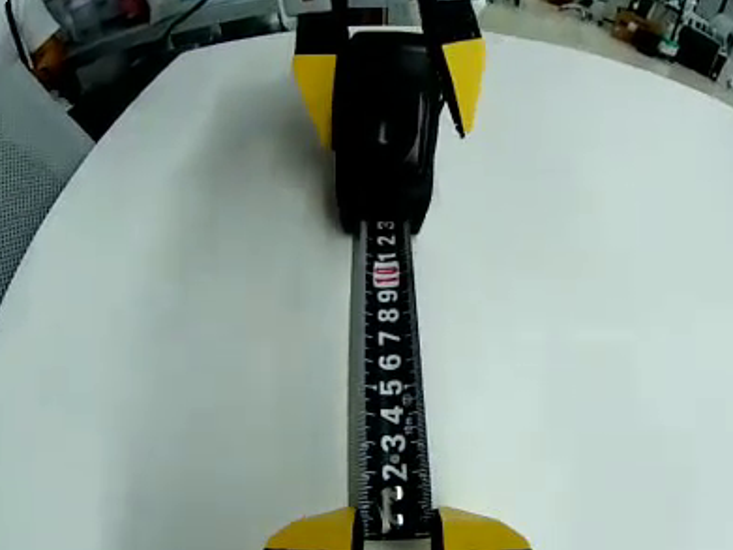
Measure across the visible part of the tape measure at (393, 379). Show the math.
Real size ≈ 2.3 cm
Edge pixels: (357, 382), (421, 378)
Size in the image = √((421 − 357)² + (382 − 378)²) = 64 px
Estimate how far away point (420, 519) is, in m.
0.116
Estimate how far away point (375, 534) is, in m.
0.112
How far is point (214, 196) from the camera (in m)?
0.205
